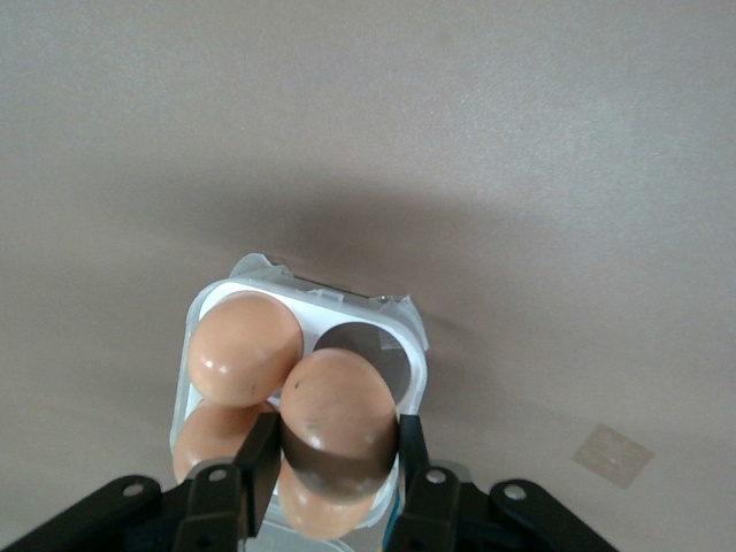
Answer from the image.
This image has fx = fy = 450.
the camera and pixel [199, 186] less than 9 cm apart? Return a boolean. false
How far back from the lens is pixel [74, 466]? 25.4 cm
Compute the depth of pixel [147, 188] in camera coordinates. 21.1 cm
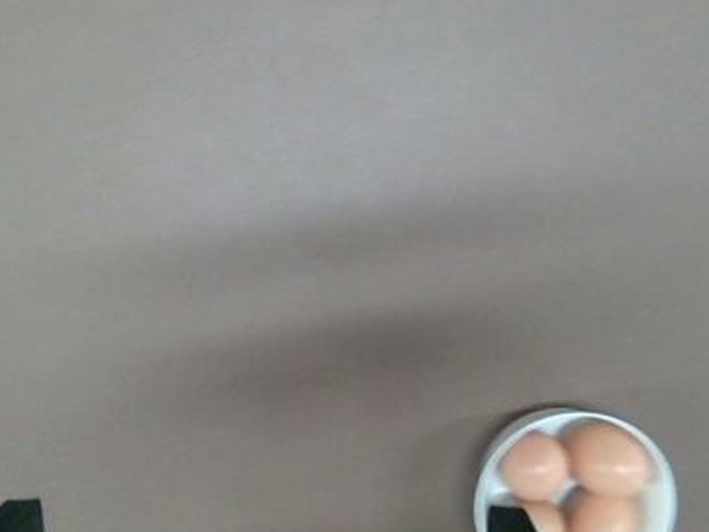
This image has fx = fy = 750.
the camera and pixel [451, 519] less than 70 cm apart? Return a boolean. true
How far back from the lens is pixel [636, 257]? 49.4 cm
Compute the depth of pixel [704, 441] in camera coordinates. 51.2 cm
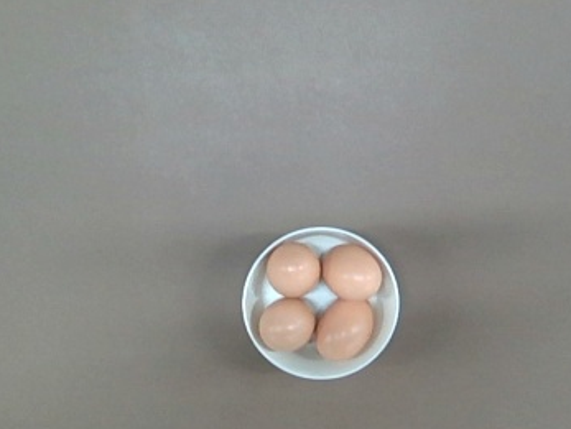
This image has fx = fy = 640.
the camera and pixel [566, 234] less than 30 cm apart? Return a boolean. false
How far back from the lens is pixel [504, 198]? 51.7 cm
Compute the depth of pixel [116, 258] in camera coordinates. 53.2 cm
